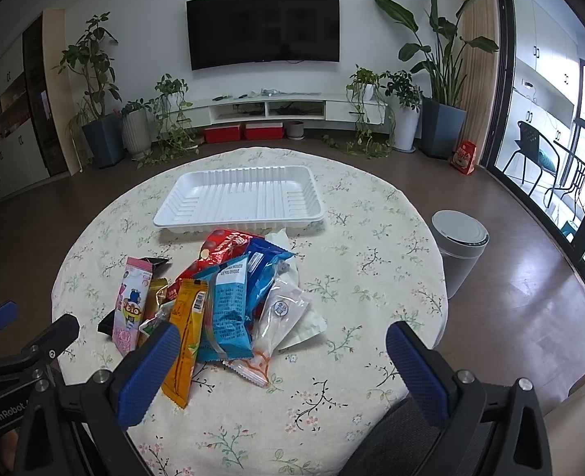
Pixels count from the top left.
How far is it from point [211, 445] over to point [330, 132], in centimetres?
239.8 cm
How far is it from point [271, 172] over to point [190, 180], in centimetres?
17.6 cm
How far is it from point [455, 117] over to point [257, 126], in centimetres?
179.7 cm
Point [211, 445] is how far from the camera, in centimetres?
14.3 cm
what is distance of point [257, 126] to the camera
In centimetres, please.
206.5 cm
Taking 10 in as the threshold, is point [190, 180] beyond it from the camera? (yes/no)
yes
